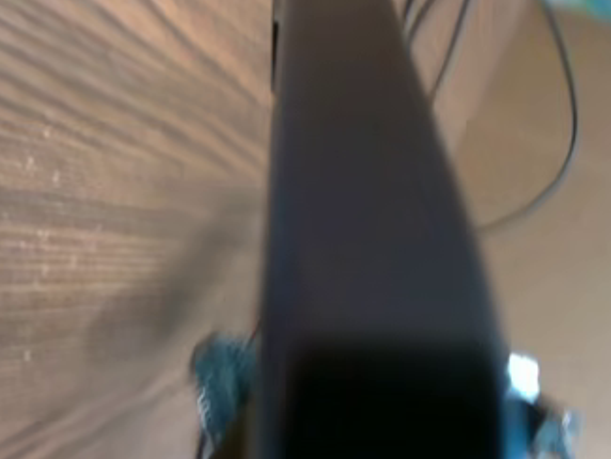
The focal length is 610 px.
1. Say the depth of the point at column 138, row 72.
Roughly 20.0cm.
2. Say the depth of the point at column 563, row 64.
Roughly 92.6cm.
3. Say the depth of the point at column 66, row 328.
Roughly 22.6cm.
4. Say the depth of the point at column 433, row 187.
Roughly 5.8cm.
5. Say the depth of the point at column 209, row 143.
Roughly 26.3cm.
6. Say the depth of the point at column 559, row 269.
Roughly 91.0cm.
